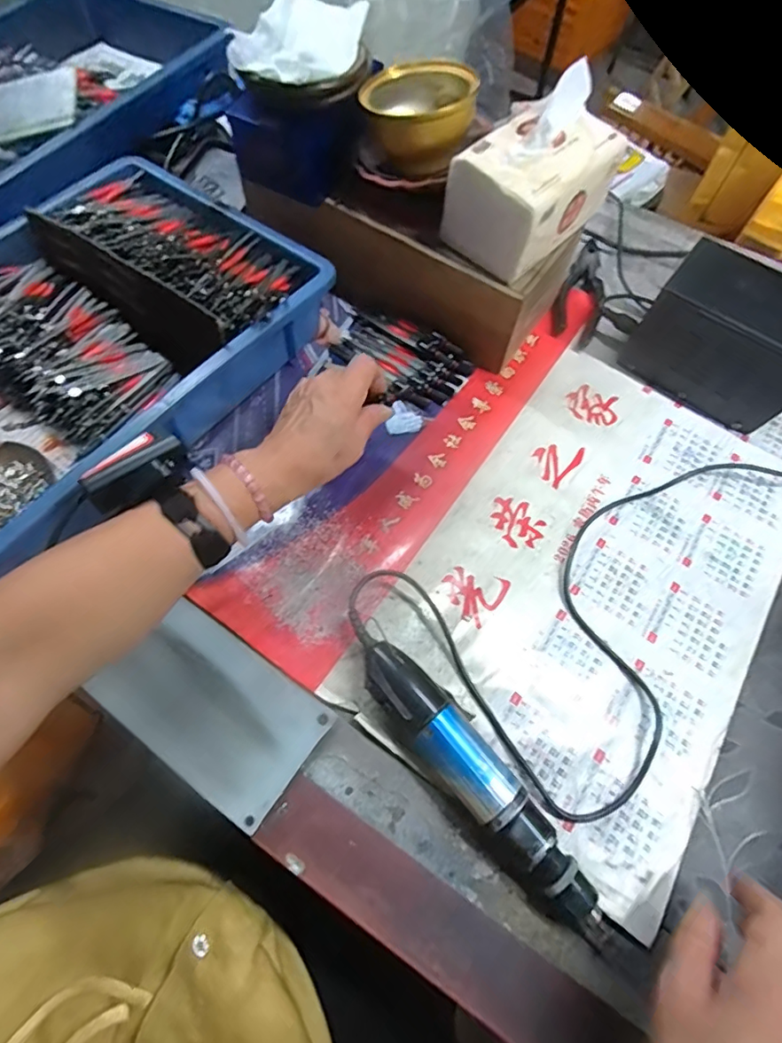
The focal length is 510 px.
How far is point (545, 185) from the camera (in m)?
0.397
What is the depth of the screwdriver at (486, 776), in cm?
34.7
